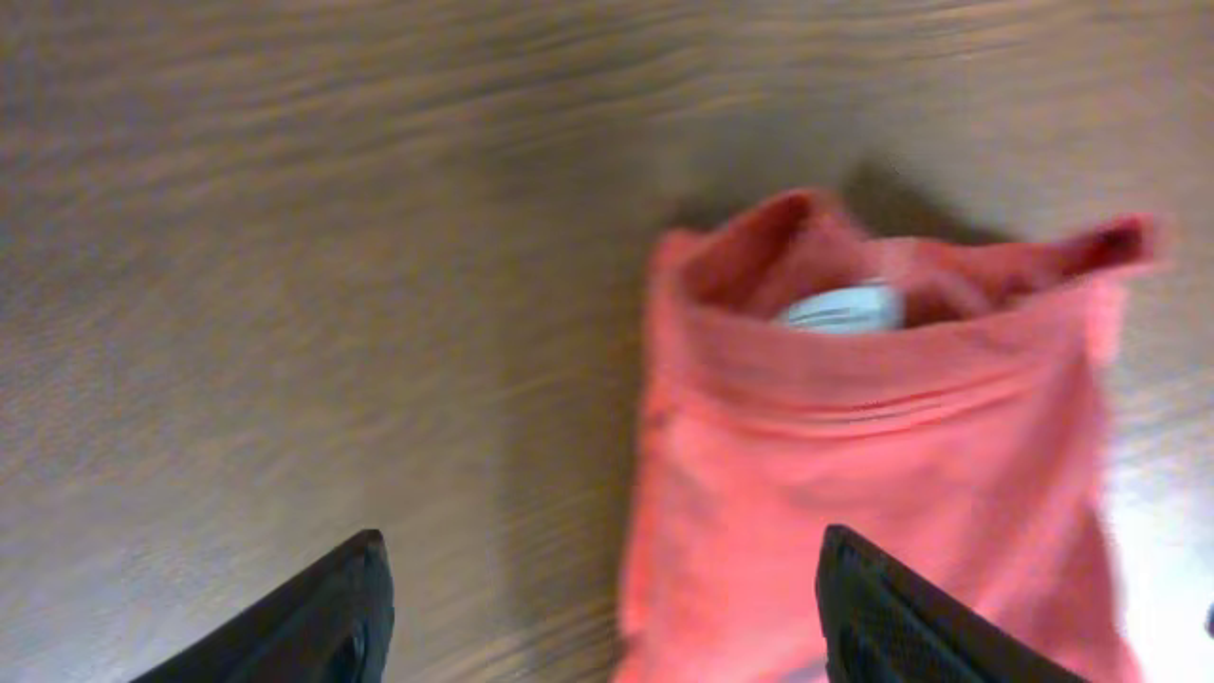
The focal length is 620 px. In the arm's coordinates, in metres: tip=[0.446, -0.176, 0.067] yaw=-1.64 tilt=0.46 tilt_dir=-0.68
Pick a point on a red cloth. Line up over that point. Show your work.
Red cloth: at (917, 433)
Going straight down, the gripper lands at: (530, 444)
Error right in the picture ≈ 0.114 m
Error up in the picture ≈ 0.001 m
Picture right, in the arm's axes = (cos(yaw), sin(yaw)) = (cos(-1.64), sin(-1.64)) = (-0.069, -0.998)
Picture up, in the arm's axes = (-sin(yaw), cos(yaw)) = (0.998, -0.069)
Move = error right × picture right + error up × picture up = 0.114 × (-0.069, -0.998) + 0.001 × (0.998, -0.069) = (-0.007, -0.114) m
New position = tip + move = (0.446, -0.176) + (-0.007, -0.114) = (0.439, -0.290) m
Distance to move = √((-0.007)² + (-0.114)²) = 0.114 m
Lined up already (within 0.02 m)? 0.114 ≥ 0.02, so no
